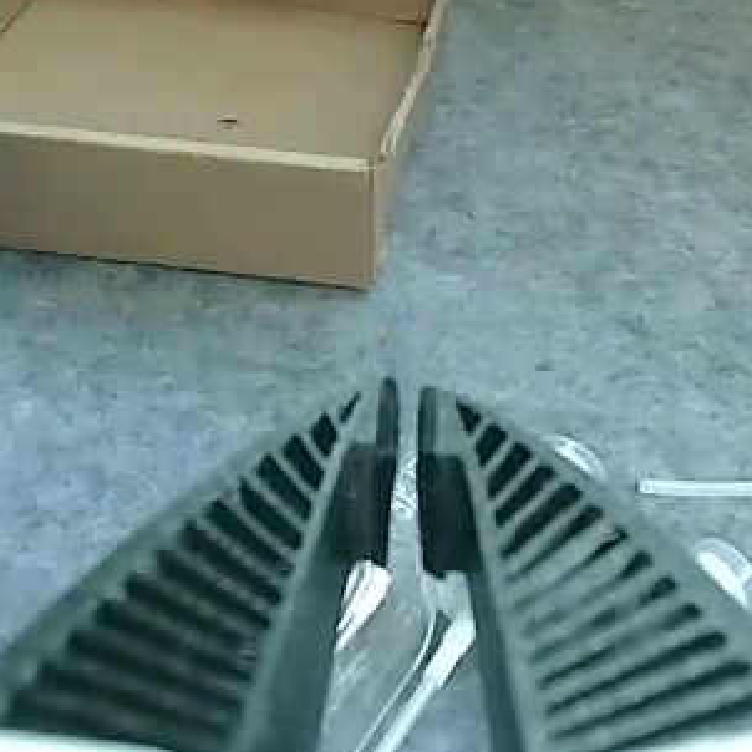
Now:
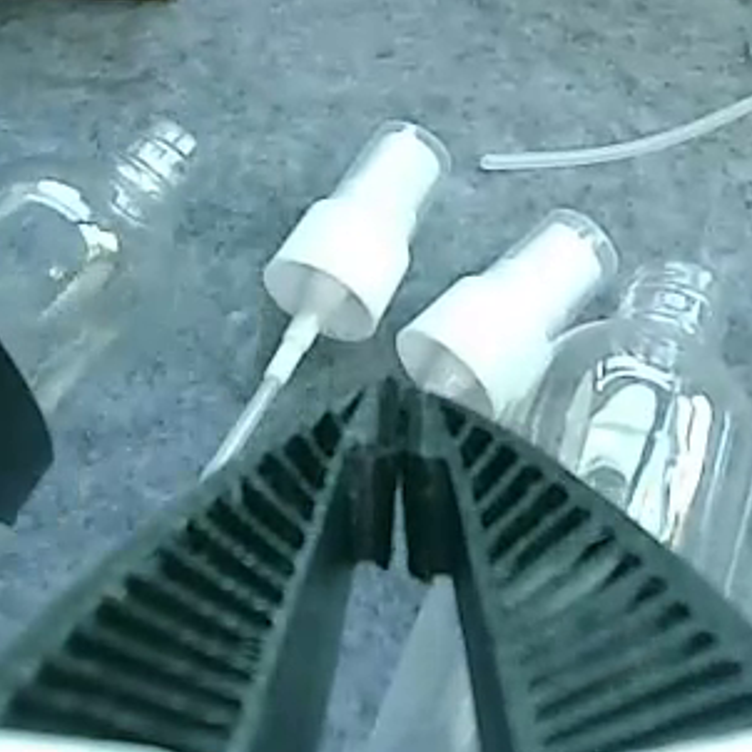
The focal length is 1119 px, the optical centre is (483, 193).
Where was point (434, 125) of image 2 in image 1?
[589, 441]
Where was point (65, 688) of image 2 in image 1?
on the gripper
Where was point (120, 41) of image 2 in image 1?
[306, 331]
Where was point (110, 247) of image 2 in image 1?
hidden
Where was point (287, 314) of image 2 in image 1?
[446, 617]
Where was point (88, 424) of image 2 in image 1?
hidden
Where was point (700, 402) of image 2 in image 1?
out of view
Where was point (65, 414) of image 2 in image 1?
hidden
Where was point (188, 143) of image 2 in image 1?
hidden
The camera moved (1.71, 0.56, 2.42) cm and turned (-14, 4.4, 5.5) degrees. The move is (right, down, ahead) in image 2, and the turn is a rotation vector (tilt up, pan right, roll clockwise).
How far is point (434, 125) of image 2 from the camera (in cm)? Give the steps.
In image 1: (589, 441)
Lens distortion: small
With the camera's turn undone = (589, 441) rotated by (14, -4.4, -5.5) degrees = (511, 157)
Parallax in x = 511 - 434 = 77 px
Pixels from centre = 511 - 483 = 28 px
Depth = (focal length * move right - pixels from centre * move ahead) / parallax = (1119 * 1.71 - 28 * 2.42) / 77 = (1913.49 - 67.76) / 77 = 1845.73 / 77 = 24.0 cm
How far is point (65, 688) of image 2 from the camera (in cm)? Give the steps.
In image 1: it moves with the camera, so can't triangulate
Estimated depth ≈ 8.0 cm
